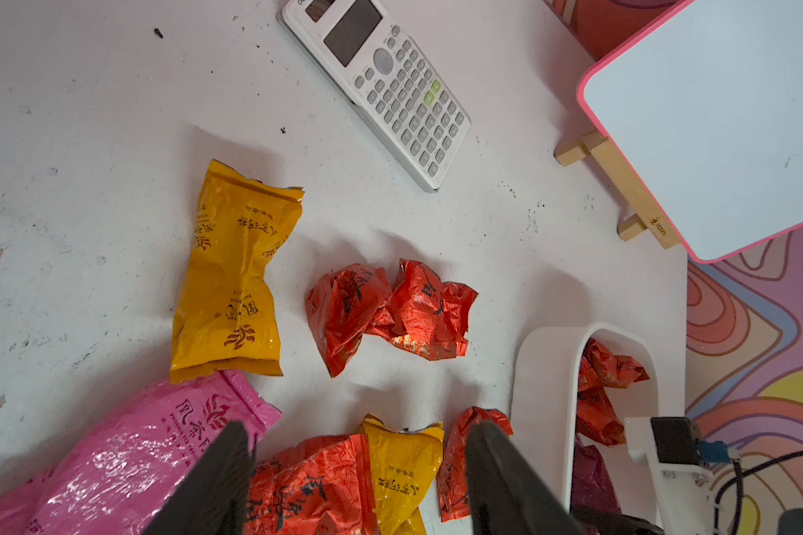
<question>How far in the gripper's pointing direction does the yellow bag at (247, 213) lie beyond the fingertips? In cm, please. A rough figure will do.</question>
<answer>12 centimetres</answer>
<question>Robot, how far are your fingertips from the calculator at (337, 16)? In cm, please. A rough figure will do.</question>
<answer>27 centimetres</answer>
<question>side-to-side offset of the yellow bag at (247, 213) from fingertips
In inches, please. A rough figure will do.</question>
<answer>left: 2 inches</answer>
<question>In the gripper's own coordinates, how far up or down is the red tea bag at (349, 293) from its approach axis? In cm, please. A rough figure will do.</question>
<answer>down: 7 centimetres</answer>
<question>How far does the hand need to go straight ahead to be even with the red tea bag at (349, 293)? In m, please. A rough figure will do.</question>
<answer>0.15 metres</answer>
